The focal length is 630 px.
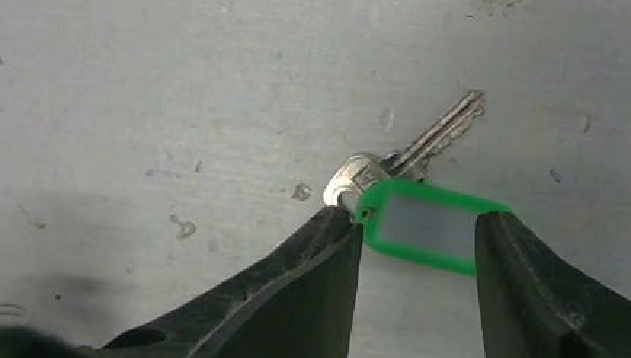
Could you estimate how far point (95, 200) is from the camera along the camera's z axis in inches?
7.87

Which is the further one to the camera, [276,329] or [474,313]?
[474,313]

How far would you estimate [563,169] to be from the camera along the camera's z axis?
0.166 meters

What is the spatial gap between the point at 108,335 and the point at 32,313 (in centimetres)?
2.5

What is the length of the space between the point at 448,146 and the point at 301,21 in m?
0.052

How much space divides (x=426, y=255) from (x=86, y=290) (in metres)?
0.105

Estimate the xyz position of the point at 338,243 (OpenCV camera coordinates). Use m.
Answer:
(0.005, 0.012, 0.124)

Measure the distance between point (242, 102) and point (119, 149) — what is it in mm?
39

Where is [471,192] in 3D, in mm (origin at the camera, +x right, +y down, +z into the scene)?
(44, 4, 173)

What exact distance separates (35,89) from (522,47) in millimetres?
138

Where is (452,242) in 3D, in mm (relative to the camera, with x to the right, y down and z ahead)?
(39, 18, 177)

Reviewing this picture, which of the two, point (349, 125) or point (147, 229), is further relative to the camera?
point (147, 229)

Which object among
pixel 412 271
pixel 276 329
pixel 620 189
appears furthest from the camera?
pixel 412 271

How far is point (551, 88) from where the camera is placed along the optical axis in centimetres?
16.0

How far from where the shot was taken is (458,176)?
0.173m

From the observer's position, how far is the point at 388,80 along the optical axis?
170 mm

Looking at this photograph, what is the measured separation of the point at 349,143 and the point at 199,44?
4.9cm

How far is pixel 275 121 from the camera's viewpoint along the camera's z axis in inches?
7.11

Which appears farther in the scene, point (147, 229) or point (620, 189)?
point (147, 229)

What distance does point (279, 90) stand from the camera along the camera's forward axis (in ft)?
0.583

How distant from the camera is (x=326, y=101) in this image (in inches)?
6.92

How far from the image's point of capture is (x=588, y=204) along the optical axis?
167mm

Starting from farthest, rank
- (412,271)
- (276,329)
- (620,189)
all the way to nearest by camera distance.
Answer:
(412,271), (620,189), (276,329)
